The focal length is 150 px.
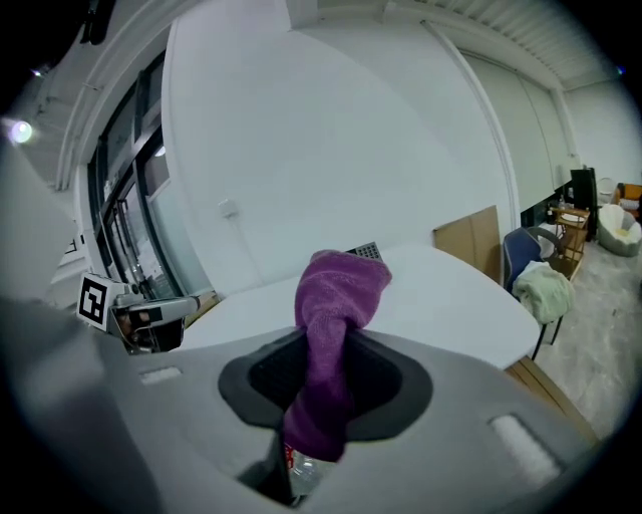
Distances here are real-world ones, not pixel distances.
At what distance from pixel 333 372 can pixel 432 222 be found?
0.979m

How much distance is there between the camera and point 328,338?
0.298 ft

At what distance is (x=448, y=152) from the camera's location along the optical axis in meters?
0.667

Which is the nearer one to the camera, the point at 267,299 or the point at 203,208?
the point at 267,299

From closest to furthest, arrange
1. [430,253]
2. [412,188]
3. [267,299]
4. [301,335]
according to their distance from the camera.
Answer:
[301,335] < [430,253] < [267,299] < [412,188]

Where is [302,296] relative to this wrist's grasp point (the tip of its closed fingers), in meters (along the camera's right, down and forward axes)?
(-0.009, -0.021, 0.003)

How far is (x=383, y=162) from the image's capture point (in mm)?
714

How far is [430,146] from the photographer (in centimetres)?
67.0

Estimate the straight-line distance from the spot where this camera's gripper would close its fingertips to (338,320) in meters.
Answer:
0.021

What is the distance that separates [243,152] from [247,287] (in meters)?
0.833

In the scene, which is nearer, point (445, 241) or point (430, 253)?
point (430, 253)

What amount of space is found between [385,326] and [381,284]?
212 millimetres

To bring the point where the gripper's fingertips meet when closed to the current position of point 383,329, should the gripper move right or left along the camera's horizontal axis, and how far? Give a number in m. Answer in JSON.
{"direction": "right", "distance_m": 0.124}

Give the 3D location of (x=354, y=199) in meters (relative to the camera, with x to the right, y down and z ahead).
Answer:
(0.165, -0.286, 0.770)

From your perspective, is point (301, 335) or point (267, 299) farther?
point (267, 299)

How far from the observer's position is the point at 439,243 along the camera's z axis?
785 millimetres

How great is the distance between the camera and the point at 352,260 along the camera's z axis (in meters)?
0.116

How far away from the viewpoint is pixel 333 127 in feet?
2.225

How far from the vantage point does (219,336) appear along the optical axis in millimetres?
454

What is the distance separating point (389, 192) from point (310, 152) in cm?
47.6

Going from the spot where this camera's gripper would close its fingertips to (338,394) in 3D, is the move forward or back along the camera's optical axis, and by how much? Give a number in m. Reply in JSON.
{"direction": "back", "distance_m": 0.026}

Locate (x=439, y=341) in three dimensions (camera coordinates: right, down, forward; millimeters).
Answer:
(185, 141, 186)

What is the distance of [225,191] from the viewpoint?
778 millimetres

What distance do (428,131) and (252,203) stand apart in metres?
1.132

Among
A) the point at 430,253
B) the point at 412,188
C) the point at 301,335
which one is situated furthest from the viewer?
the point at 412,188

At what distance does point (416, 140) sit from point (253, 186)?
3.194 feet

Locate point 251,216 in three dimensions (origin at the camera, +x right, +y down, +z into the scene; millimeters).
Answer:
(-414, -213, 812)
